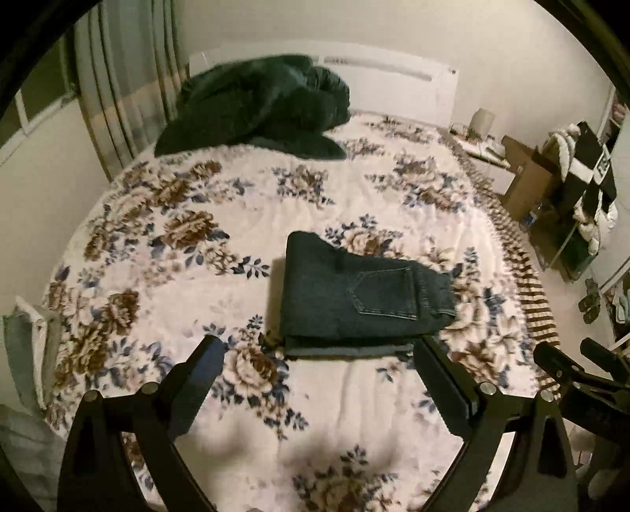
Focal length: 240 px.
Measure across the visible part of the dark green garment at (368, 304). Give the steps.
True span ≈ 19.2 cm
Opposite edges: (364, 356), (373, 256)
Apparent span = √((373 − 364)² + (356 − 256)²) = 100 px
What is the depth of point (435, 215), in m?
0.68
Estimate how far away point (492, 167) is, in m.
1.13
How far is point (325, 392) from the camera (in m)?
0.39
